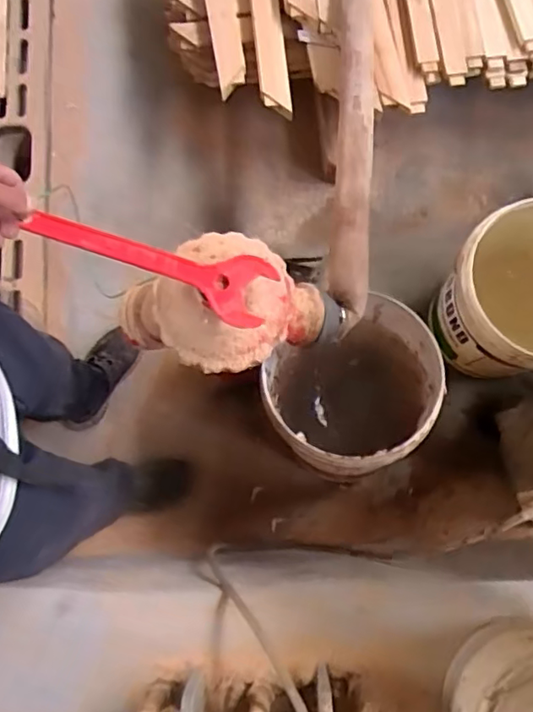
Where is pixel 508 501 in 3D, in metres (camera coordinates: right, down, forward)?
(0.498, 0.298, 1.191)

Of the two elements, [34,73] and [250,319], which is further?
[34,73]

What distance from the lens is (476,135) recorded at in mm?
1431

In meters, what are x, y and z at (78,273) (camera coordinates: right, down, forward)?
(-0.432, -0.190, 1.337)

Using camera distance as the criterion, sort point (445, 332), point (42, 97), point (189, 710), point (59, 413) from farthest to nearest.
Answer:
point (42, 97)
point (445, 332)
point (59, 413)
point (189, 710)

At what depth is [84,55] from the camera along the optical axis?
5.020 feet

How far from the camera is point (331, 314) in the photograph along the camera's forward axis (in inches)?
36.61

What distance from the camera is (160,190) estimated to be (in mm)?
1478

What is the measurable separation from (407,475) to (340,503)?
15.5 centimetres

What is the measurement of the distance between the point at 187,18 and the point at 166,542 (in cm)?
117.0

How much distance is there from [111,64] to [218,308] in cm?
107.5

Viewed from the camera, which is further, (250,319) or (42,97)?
(42,97)

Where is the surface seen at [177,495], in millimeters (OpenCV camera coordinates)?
(-188, 296, 1230)

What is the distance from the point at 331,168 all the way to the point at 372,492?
2.417 feet

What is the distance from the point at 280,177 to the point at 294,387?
1.998 feet

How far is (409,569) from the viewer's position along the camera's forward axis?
0.953 m

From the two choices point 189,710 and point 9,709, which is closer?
point 189,710

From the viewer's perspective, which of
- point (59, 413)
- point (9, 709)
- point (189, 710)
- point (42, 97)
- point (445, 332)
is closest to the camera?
point (189, 710)

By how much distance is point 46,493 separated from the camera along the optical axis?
598mm

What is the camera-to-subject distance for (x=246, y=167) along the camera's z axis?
57.17 inches

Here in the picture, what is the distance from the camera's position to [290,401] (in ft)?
3.571

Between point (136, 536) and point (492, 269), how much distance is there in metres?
0.909

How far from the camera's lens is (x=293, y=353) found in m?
1.128
